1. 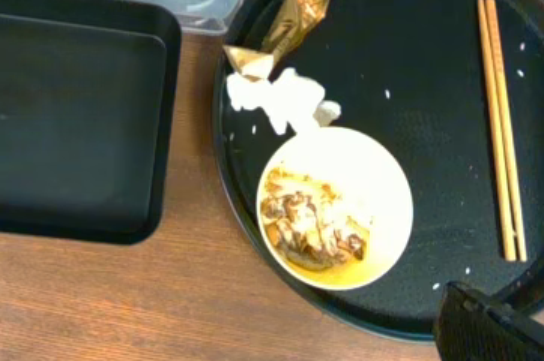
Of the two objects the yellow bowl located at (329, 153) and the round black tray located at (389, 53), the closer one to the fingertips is the yellow bowl.
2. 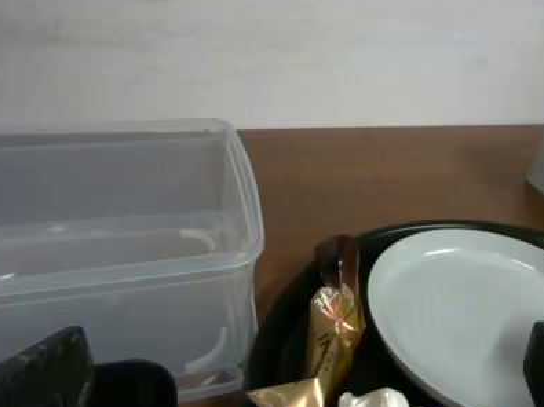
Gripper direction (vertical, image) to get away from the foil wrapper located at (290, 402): up.
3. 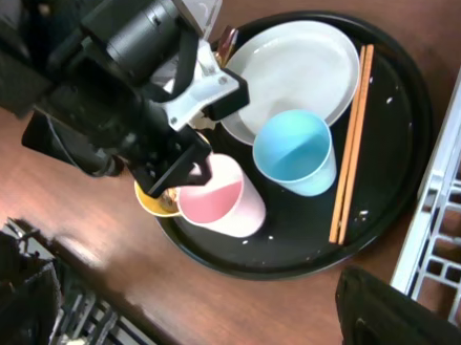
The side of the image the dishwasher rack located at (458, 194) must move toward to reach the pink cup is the left.
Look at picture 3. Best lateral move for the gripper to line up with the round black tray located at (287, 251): right.
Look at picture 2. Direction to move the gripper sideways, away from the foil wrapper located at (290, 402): right.
